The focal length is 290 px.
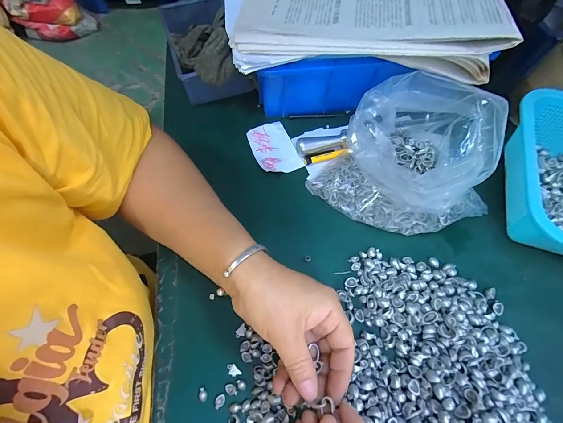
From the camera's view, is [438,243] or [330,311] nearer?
[330,311]

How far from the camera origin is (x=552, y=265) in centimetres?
31.9

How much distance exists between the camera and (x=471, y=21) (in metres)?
0.276

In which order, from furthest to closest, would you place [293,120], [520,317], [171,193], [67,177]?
1. [293,120]
2. [520,317]
3. [171,193]
4. [67,177]

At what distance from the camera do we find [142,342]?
8.73 inches

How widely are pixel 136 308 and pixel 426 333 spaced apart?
25.9cm

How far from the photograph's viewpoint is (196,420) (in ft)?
0.807

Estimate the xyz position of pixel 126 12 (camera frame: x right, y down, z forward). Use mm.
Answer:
(-976, -1254, 1800)

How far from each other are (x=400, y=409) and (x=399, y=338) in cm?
5.7

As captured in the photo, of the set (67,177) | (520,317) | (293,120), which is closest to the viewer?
(67,177)

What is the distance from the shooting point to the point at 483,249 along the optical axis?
327 mm

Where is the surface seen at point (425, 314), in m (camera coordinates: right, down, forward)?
(0.140, 0.100, 0.277)

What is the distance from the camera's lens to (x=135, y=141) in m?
0.246

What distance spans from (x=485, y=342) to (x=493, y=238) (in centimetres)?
12.4

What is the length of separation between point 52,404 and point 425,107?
1.337ft

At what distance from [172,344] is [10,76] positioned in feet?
0.767

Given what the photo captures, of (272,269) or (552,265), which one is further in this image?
(552,265)

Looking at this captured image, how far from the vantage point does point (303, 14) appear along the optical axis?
0.312 meters

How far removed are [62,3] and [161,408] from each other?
228.8 cm

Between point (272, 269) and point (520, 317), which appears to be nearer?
point (272, 269)

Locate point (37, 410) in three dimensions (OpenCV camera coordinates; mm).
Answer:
(-137, 112, 160)

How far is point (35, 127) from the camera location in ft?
0.525

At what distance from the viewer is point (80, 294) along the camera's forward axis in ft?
0.583
